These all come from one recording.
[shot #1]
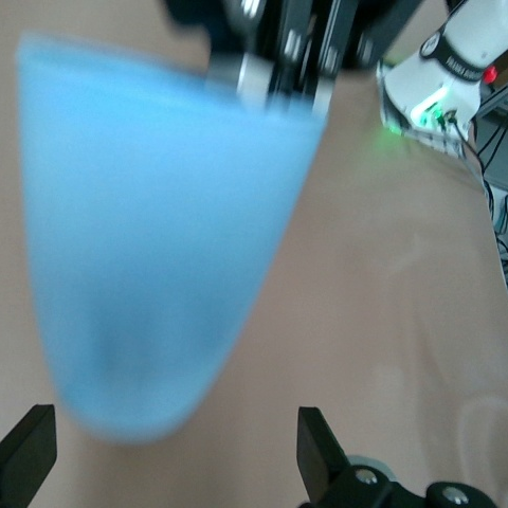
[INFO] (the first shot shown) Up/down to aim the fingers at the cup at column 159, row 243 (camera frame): up
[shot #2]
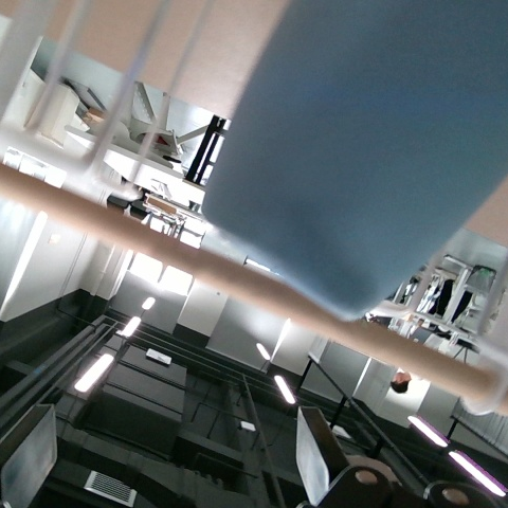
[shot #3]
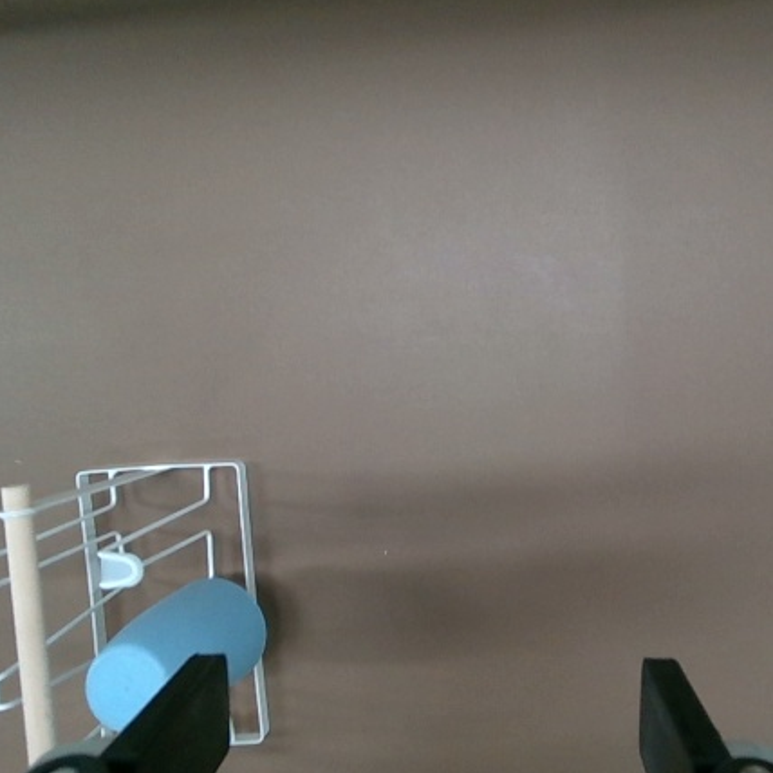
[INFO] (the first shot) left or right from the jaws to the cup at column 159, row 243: left
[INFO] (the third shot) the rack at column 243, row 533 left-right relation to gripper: left
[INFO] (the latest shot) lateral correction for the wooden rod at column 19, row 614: left
